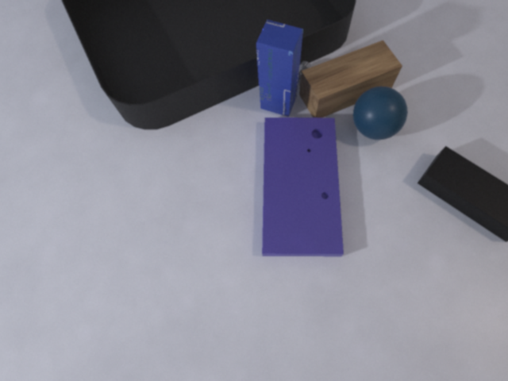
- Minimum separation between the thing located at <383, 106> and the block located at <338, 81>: 1.0 centimetres
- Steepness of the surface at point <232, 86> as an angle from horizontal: 90 degrees
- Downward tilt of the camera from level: 68 degrees
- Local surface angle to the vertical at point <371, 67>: 90 degrees
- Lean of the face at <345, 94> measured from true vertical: 0 degrees
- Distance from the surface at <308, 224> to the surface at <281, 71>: 17.9 centimetres
